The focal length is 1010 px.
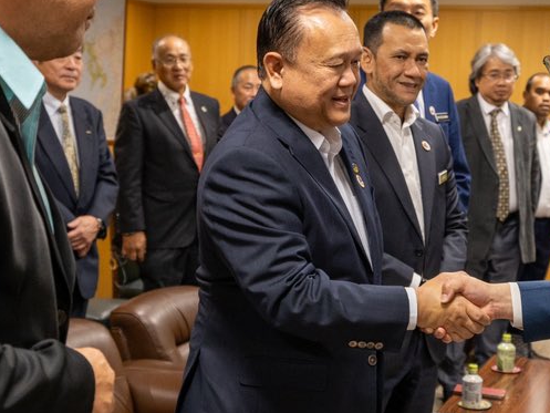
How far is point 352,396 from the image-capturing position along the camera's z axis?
2032mm

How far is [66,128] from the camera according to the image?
13.5ft

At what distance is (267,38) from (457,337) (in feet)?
2.67

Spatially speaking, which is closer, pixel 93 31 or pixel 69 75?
pixel 69 75

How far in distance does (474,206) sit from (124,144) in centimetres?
187

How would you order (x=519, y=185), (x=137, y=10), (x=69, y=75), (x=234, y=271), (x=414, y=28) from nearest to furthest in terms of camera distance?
(x=234, y=271)
(x=414, y=28)
(x=69, y=75)
(x=519, y=185)
(x=137, y=10)

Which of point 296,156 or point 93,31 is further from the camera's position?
point 93,31

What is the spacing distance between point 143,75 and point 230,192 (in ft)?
15.2

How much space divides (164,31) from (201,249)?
26.7 feet

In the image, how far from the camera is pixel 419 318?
2049 millimetres

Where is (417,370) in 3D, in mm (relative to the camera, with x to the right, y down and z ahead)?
(380, 436, 2678)

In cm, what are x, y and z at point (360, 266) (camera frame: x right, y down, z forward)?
(18, 12, 208)

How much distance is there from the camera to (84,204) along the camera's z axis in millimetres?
4215

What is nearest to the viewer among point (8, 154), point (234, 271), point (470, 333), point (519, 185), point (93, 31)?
point (8, 154)

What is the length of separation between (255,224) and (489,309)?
66 cm

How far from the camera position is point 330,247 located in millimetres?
2026

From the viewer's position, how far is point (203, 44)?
9708 millimetres

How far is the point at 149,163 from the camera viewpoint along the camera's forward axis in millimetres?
5362

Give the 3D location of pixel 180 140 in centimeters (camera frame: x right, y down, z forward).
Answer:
(-49, -35, 539)

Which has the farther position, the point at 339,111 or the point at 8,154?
the point at 339,111

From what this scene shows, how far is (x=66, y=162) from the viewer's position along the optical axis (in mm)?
4027

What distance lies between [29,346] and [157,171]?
4168mm

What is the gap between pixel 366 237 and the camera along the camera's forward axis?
7.07ft
